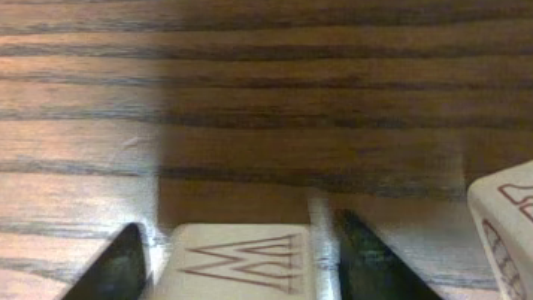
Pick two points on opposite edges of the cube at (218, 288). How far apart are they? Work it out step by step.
Physical size: about 2.7 cm
Endpoints: (150, 288), (315, 288)
Size in pixels = 315 - 150 = 165 px
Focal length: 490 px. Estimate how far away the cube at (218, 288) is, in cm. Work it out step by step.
Distance = focal length * physical size / size in pixels = 490 * 2.7 / 165 = 8.0 cm
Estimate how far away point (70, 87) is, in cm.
10.4
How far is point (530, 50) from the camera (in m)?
0.090
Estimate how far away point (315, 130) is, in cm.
9.8
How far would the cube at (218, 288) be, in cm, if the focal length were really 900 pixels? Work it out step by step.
Distance = focal length * physical size / size in pixels = 900 * 2.7 / 165 = 14.7 cm
